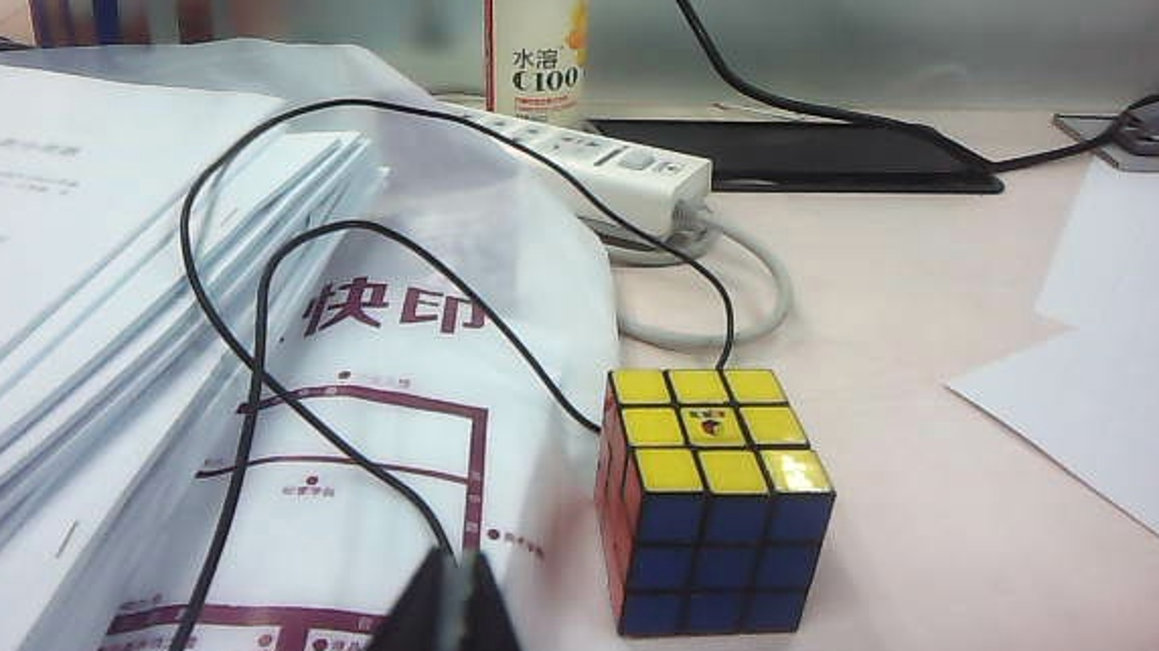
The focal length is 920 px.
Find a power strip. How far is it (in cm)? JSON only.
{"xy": [643, 183], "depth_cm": 46.9}
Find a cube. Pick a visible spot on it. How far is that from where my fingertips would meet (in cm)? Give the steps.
Where the fingertips would meet: pixel (456, 566), depth ≈ 9.5 cm
Cube: pixel (716, 497), depth ≈ 25.8 cm
Forward = object depth − fingertip depth = 25.8 − 9.5 = 16.3 cm
Right of the fingertips ≈ 5.7 cm
Down from the fingertips ≈ 4.6 cm
Straight-line distance = √(forward² + right² + down²) = √(16.3² + 5.7² + 4.6²) = 17.9 cm
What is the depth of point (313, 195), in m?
0.37
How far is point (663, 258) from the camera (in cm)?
48.3
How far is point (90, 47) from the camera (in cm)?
49.0
